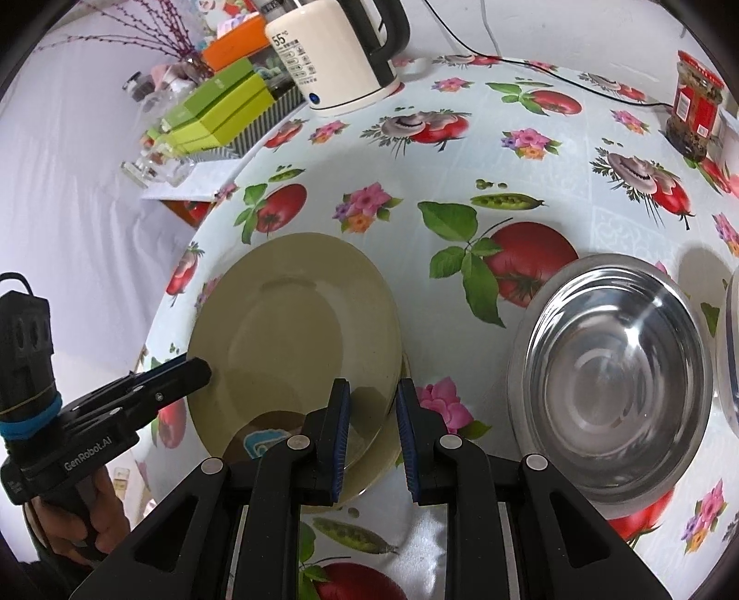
Question: Determine whether the steel bowl @ (609, 379) is positioned at a distance of less than 20 cm from the camera.
Answer: Yes.

Question: Estimate, in the real 3D scene, the distance from the spot at pixel (140, 389) to the steel bowl @ (609, 379). In centimeters, please.
Answer: Roughly 26.6 cm.

Question: How far away from the viewer does the spot at pixel (140, 389) sit (centimeters)?
Answer: Roughly 11.6 cm.

Question: how far away is the spot at pixel (393, 153) from the camera in this shot
In centimeters, please.
Answer: Roughly 24.7 cm.

Question: Quick one: depth of the spot at pixel (269, 415) (centimeters)?
Answer: Roughly 14.5 cm.

Question: Say whether the spot at pixel (387, 381) is located less than 7 cm from the camera that shot this.
Answer: No.

Question: i need the depth for the spot at pixel (342, 113)
In centimeters, please.
Answer: Roughly 32.2 cm.

Question: Is the spot at pixel (500, 119) less than 10 cm away from where the picture was taken?
Answer: No.

